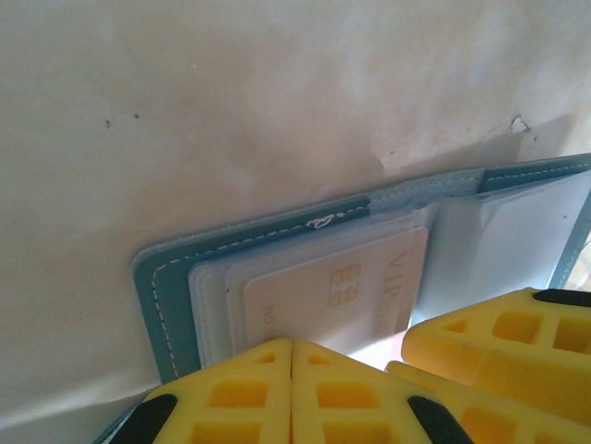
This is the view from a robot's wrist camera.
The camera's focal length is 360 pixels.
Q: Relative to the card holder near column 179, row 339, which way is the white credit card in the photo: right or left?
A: Right.
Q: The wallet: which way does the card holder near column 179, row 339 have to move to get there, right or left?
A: Right.
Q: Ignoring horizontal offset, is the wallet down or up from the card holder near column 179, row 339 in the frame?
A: Up.
